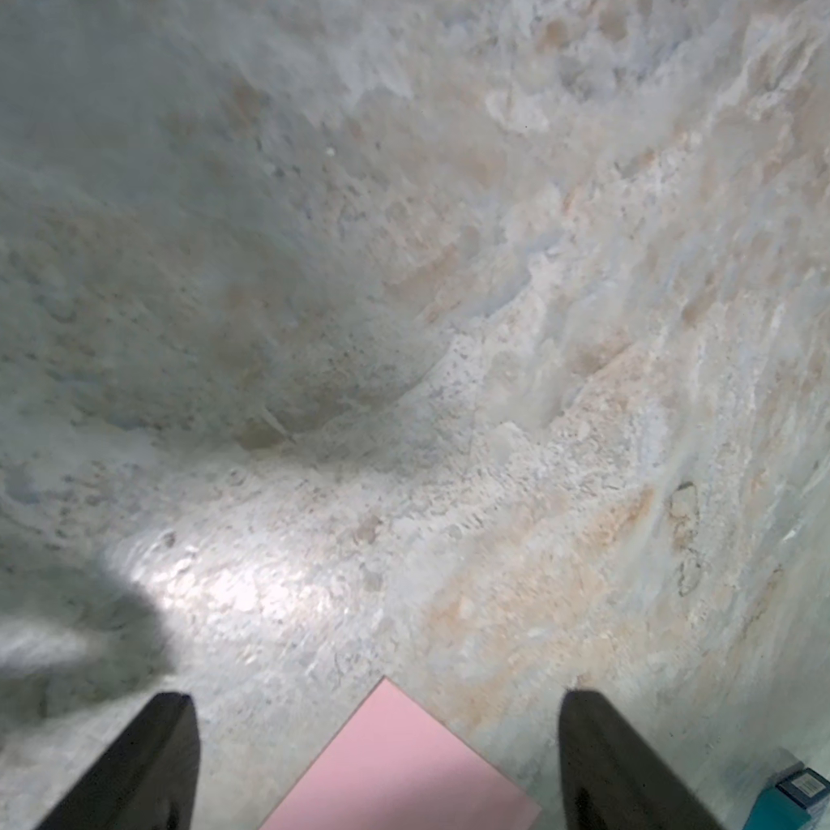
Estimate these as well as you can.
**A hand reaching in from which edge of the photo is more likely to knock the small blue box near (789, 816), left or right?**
right

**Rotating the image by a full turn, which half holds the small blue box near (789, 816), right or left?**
right

